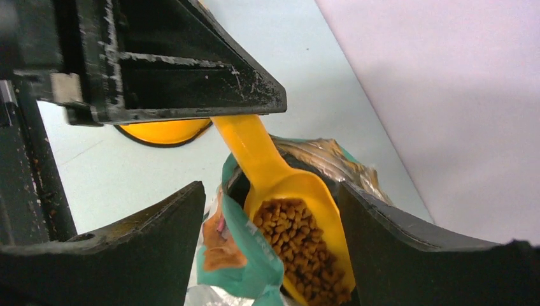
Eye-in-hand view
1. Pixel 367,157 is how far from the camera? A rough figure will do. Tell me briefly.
27 in from the camera.
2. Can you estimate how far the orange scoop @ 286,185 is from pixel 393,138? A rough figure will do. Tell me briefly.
I'd say 25 in.
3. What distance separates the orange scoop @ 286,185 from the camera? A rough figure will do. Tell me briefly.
The camera is 6 in from the orange scoop @ 286,185.
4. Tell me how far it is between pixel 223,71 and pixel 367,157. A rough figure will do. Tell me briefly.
They're about 24 in apart.
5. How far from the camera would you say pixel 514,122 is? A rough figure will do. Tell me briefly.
Somewhere near 19 in.
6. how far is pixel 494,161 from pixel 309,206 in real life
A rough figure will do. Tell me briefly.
I'd say 22 in.
